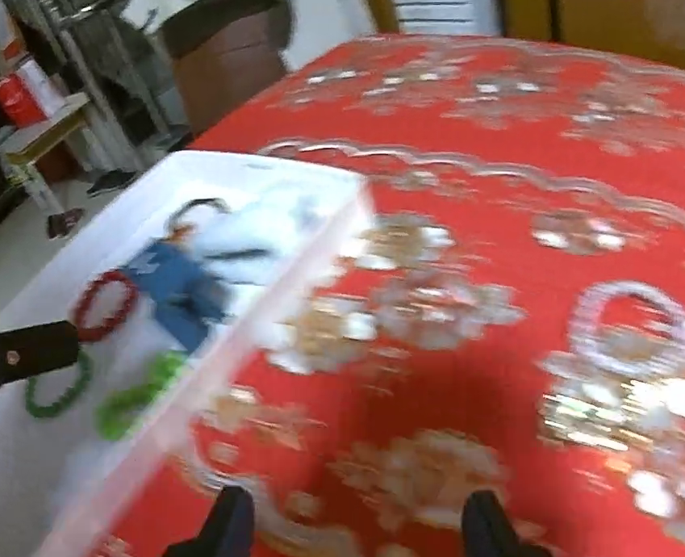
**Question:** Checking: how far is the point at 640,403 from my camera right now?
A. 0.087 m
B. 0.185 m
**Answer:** B. 0.185 m

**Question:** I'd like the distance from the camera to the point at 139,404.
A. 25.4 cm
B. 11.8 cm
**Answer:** A. 25.4 cm

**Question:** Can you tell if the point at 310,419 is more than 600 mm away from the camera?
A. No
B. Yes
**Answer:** A. No

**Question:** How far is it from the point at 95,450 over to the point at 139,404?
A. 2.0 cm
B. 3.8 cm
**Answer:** B. 3.8 cm

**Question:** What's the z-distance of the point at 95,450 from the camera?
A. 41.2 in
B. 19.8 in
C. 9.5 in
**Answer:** C. 9.5 in

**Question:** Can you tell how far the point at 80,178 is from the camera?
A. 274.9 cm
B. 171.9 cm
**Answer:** A. 274.9 cm

